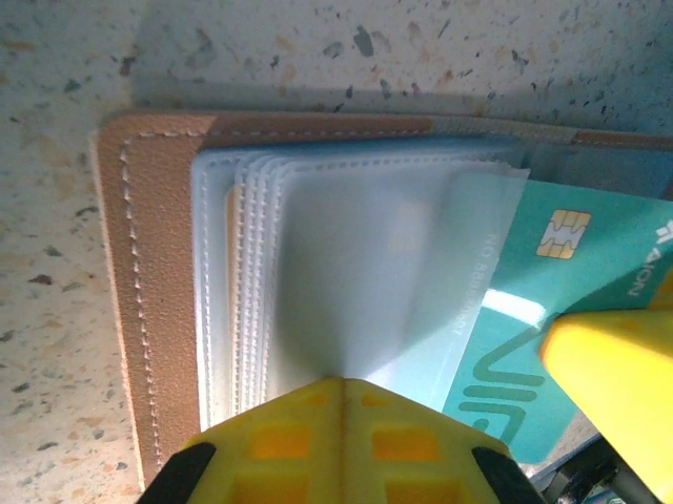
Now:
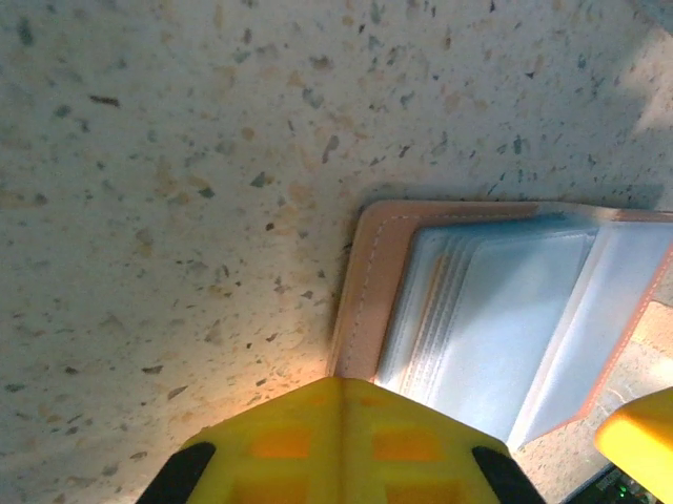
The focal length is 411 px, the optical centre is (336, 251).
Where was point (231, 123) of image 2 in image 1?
out of view
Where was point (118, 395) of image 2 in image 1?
out of view
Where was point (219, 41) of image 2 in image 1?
out of view
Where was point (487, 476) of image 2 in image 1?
on the gripper
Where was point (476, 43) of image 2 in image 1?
out of view
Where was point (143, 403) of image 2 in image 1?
out of view
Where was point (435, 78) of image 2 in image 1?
out of view
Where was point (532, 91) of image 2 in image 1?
out of view
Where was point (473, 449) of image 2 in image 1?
on the gripper
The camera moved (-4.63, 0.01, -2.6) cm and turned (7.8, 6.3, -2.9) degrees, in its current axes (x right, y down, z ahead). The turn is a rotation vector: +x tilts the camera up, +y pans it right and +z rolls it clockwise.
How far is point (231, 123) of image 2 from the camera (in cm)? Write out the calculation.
Match in image 1: out of view, so can't triangulate
Depth by eye ≈ 6.0 cm
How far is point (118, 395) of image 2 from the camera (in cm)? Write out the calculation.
Match in image 1: out of view, so can't triangulate
Depth by eye ≈ 6.9 cm
